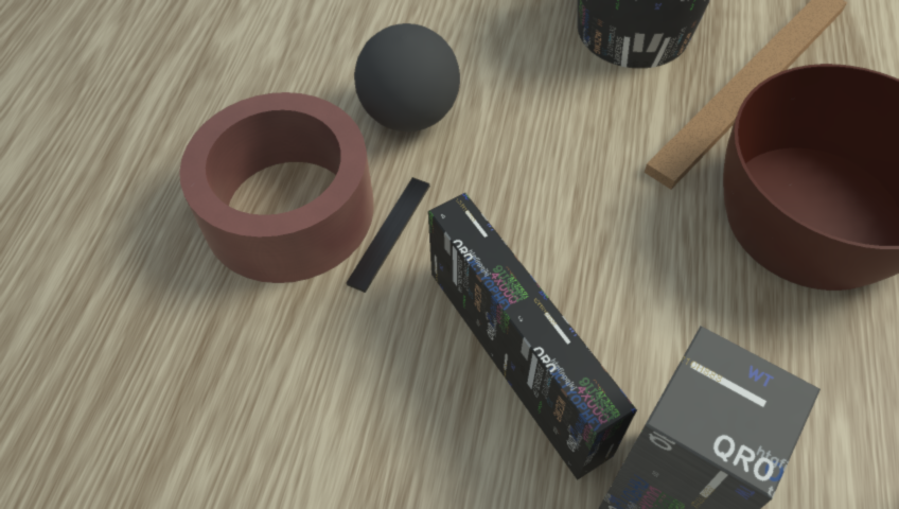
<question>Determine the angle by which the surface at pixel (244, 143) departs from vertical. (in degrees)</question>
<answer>0 deg</answer>
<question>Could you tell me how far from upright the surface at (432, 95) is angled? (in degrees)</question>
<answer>20 deg</answer>
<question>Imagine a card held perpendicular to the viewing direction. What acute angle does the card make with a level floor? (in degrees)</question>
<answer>33 deg</answer>
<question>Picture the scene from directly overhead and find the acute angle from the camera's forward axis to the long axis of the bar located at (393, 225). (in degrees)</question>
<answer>26 deg</answer>
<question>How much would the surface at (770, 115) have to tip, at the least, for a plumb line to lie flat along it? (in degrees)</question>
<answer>11 deg</answer>
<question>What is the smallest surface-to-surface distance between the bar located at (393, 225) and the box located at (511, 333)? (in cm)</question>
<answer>3 cm</answer>
